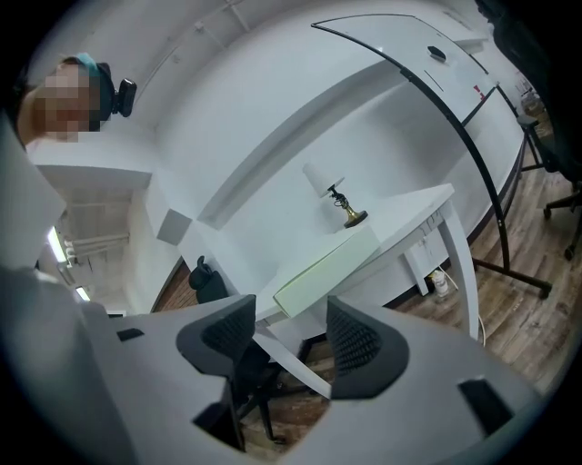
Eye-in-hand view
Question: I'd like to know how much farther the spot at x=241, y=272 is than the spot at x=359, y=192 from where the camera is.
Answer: 24.3 cm

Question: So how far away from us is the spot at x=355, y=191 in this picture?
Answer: 84.2 cm

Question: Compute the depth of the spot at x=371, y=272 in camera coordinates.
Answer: 32.5 cm

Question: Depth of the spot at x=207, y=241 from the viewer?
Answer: 101.0 cm

